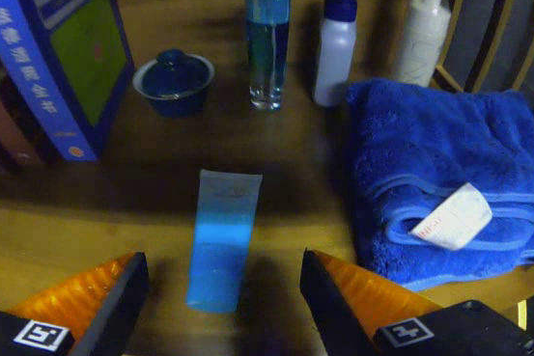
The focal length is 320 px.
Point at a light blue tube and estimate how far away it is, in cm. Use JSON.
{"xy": [222, 241], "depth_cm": 22.3}
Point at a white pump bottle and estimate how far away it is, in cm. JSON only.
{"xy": [425, 20], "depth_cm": 22.4}
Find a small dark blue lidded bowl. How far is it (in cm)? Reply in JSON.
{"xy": [173, 81], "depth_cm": 31.1}
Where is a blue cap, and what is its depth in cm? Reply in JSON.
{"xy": [340, 5], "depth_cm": 24.9}
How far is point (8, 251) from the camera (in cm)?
21.9
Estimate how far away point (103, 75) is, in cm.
32.2
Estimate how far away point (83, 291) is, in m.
0.10
